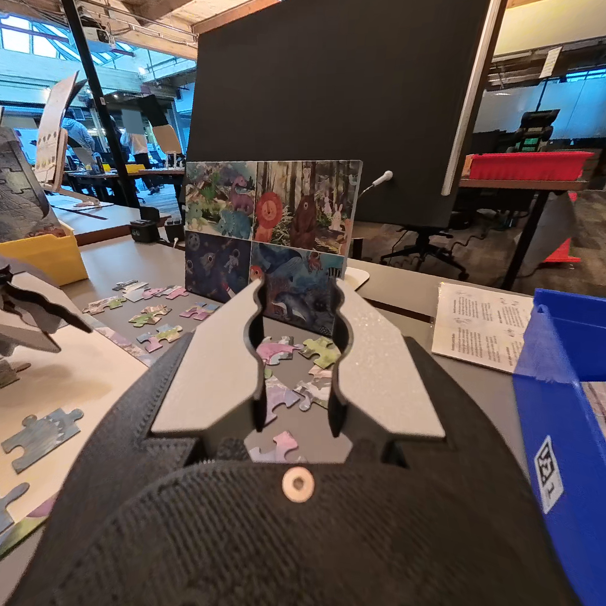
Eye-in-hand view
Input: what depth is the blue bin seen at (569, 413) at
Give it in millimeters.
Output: Approximately 156 mm
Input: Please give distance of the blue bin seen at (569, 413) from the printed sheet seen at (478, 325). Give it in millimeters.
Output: Approximately 239 mm
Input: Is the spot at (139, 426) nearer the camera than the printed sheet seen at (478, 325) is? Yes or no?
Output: Yes
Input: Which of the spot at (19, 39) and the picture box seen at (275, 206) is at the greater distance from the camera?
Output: The spot at (19, 39)
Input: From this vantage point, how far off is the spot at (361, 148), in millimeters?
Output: Approximately 332 mm
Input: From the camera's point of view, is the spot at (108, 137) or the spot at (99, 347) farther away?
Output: The spot at (108, 137)
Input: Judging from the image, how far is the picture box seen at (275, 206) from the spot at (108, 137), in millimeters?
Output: Approximately 1633 mm
